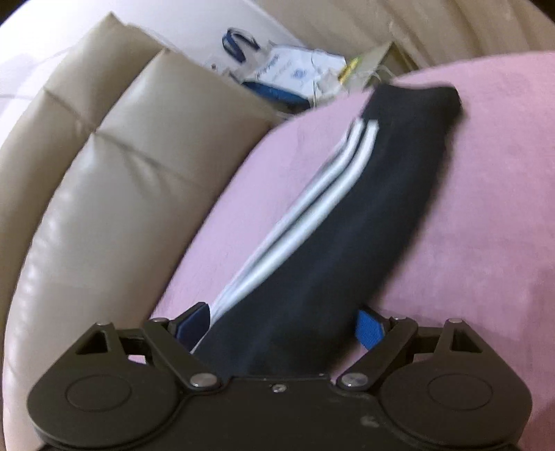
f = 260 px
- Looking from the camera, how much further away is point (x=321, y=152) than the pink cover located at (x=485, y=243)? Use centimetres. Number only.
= 17.8
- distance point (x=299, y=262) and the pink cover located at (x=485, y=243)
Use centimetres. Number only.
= 12.4
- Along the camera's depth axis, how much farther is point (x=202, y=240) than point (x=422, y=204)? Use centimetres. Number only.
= 30.6
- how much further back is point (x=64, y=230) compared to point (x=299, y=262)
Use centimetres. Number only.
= 19.7
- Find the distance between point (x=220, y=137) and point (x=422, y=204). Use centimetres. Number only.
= 44.6
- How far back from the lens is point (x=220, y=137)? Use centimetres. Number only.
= 48.5
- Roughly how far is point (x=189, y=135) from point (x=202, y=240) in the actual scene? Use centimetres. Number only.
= 21.3
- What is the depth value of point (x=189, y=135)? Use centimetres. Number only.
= 45.9
